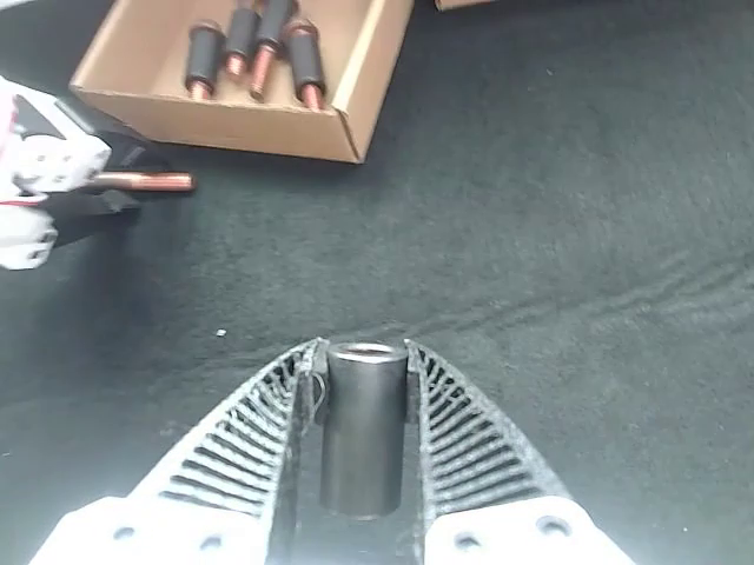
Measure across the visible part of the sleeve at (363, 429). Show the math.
Physical size: about 1.8 cm
Opposite edges: (324, 427), (403, 433)
Apparent size = sqrt((403 - 324)^2 + (433 - 427)^2) = 79 px
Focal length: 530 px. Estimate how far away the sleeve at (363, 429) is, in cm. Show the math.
Depth = focal length * physical size / apparent size = 530 * 1.8 / 79 = 12.1 cm
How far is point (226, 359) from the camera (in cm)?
26.0
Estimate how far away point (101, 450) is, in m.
0.26
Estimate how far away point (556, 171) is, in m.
0.26
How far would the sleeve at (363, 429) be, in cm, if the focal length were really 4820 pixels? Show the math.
Depth = focal length * physical size / apparent size = 4820 * 1.8 / 79 = 109.8 cm
